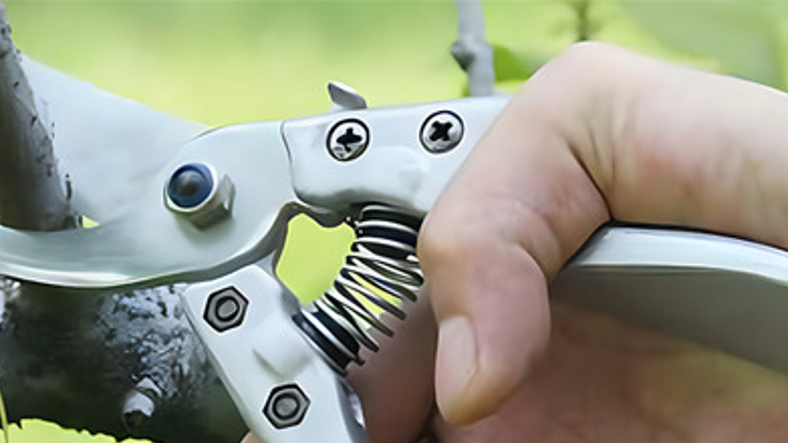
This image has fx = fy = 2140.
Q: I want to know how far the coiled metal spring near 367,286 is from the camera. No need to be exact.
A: 35 cm
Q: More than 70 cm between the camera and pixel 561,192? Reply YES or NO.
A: NO
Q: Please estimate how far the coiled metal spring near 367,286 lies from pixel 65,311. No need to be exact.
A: 7 cm
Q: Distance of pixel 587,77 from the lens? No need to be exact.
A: 36 cm
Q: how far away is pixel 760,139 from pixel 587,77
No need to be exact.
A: 3 cm
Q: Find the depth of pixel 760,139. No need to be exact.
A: 35 cm
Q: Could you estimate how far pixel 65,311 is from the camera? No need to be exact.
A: 39 cm
